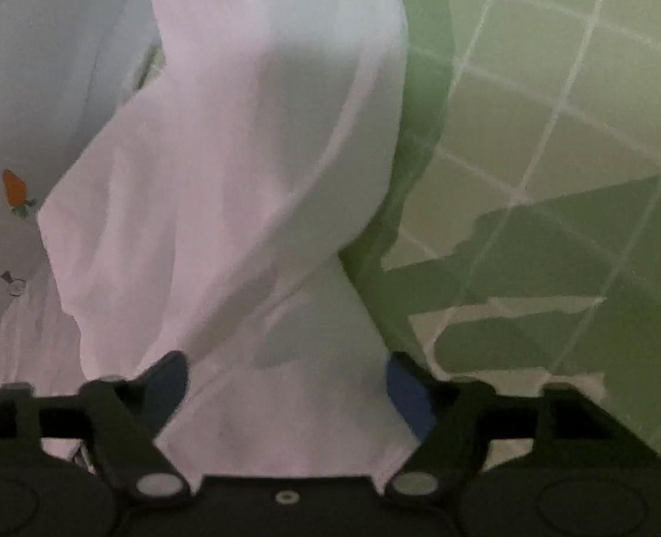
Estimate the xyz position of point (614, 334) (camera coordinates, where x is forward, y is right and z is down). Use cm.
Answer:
(12.4, 9.6, 2.3)

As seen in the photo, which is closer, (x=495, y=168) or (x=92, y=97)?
(x=495, y=168)

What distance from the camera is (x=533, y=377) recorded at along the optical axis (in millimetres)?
145

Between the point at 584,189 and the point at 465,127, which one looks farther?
the point at 465,127

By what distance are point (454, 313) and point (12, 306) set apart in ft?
1.547

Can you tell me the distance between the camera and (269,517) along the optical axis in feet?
0.166

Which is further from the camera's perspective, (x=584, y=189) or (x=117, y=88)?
(x=117, y=88)

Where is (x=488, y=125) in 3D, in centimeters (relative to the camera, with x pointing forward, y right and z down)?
(15.8, 6.3, -5.6)

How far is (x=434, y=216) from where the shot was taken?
0.176 m

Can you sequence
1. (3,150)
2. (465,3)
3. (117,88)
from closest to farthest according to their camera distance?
1. (465,3)
2. (3,150)
3. (117,88)

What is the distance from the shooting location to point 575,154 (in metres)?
0.133

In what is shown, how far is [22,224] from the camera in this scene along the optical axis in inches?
14.50

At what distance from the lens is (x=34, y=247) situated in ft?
1.280

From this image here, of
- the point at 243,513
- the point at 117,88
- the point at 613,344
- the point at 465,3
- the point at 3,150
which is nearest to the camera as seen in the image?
the point at 243,513

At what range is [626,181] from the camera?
120 mm

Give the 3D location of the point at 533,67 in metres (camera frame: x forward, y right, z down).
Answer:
(0.141, 0.079, -0.075)

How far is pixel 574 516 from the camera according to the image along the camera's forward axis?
0.151 ft

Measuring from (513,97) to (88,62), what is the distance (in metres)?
0.407

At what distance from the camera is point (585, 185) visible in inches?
5.17

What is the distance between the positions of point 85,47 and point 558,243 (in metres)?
0.444

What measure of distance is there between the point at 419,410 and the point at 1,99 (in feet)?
1.396

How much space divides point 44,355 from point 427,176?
0.488m

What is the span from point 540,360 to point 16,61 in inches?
17.99
